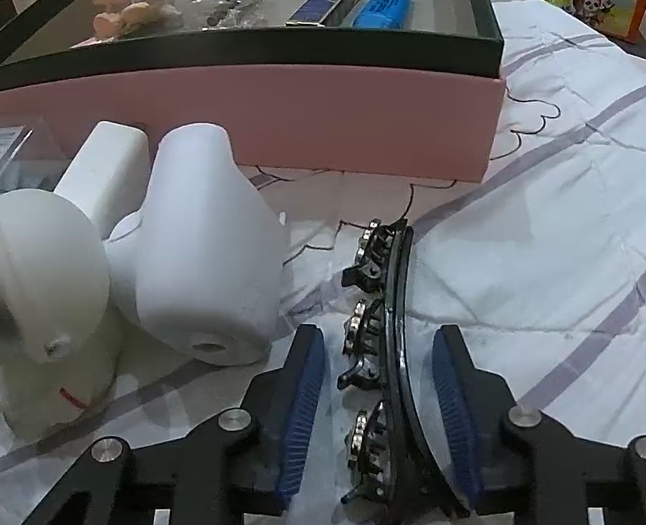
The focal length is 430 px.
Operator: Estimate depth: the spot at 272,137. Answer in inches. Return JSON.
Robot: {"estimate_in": 6.2}
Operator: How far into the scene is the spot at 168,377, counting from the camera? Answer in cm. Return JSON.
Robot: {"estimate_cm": 12.2}
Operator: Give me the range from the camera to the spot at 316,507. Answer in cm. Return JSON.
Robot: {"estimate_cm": 9.8}
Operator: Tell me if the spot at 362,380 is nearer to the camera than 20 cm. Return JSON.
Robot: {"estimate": true}
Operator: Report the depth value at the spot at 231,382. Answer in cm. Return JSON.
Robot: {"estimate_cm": 12.1}
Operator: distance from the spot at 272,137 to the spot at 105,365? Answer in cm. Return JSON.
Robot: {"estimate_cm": 9.9}
